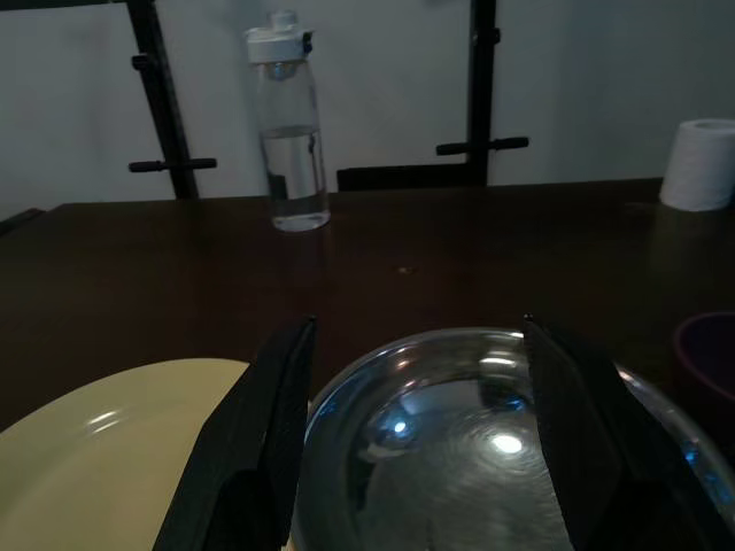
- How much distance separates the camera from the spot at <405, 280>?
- 17.5 inches.
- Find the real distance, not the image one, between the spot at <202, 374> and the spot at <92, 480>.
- 3.3 inches.
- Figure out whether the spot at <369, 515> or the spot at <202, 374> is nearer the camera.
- The spot at <369, 515>.
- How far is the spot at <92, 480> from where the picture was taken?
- 10.3 inches.
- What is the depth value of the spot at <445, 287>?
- 16.9 inches.
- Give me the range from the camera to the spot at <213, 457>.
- 2.6 inches.
